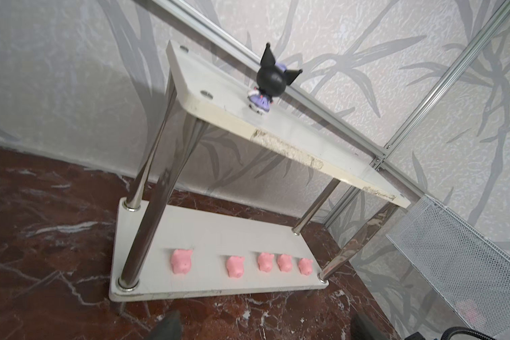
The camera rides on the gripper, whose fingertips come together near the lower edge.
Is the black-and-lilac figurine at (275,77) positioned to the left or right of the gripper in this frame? Right.
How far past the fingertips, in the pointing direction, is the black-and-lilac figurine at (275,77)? 233 mm.
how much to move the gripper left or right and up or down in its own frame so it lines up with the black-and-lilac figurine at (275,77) Right 11 mm / up 87 mm.
